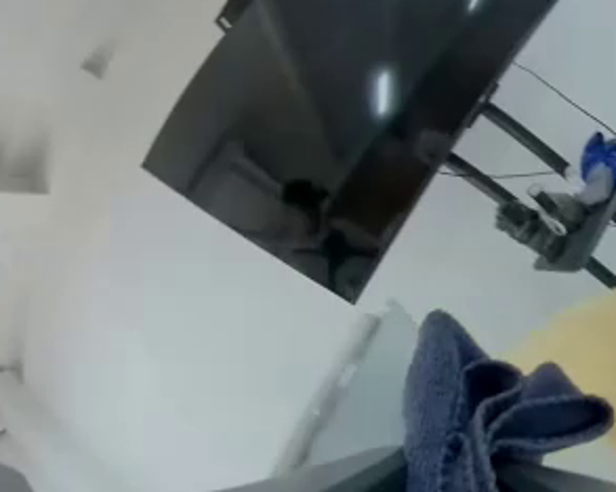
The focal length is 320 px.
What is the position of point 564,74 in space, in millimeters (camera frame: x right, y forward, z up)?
(900, 890, 726)

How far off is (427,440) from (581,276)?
129.7 centimetres

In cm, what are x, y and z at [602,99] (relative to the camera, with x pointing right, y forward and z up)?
(106.9, 84.1, 65.2)

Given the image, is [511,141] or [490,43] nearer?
[490,43]

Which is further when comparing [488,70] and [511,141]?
[511,141]

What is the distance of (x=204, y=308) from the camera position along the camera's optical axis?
4.642 ft

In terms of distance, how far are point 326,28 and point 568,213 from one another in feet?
2.58

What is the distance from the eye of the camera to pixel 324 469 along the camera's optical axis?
3.08 inches

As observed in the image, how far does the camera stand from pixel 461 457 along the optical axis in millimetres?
74

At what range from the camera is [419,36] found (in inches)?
28.65

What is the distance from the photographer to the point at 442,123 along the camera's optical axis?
27.95 inches

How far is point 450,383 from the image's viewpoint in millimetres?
90

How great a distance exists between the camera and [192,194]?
867 mm

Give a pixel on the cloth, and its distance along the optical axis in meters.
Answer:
[459,486], 0.068 meters

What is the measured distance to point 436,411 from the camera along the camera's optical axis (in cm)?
8.7

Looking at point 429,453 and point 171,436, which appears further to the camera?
point 171,436

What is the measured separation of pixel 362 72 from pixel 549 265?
27.05 inches

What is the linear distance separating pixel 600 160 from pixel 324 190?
2.249 feet
